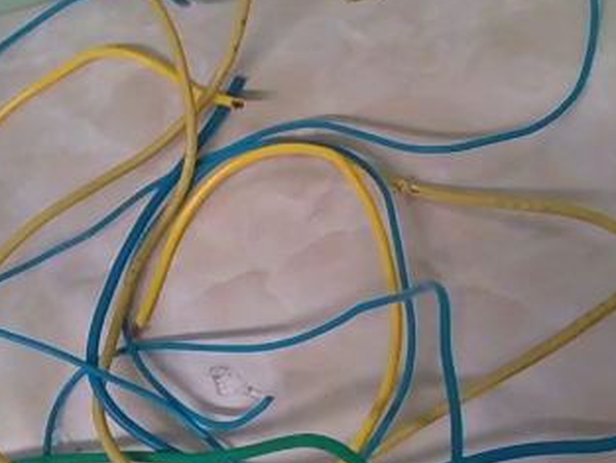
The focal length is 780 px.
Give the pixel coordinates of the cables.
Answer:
(309, 308)

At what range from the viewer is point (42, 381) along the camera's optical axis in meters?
0.23

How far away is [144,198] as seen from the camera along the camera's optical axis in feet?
0.76

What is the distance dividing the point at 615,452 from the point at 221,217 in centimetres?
12.0

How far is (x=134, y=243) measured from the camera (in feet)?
0.74

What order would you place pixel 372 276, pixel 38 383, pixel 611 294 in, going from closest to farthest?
pixel 611 294, pixel 372 276, pixel 38 383

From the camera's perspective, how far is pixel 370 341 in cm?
19.9

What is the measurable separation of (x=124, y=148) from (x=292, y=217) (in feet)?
0.20

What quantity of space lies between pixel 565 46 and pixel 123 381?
0.481ft

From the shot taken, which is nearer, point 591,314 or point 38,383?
point 591,314

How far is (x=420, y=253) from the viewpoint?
0.655ft

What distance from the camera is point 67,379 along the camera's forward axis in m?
0.23

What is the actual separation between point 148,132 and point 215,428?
9.0 cm

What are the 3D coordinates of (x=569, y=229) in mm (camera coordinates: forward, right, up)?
(188, 65, 1)

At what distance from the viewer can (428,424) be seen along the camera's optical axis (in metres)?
0.19

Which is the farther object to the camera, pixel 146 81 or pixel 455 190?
pixel 146 81

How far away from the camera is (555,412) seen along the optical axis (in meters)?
0.18

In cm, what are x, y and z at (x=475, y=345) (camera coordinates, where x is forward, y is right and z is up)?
(18.9, 4.2, -2.8)
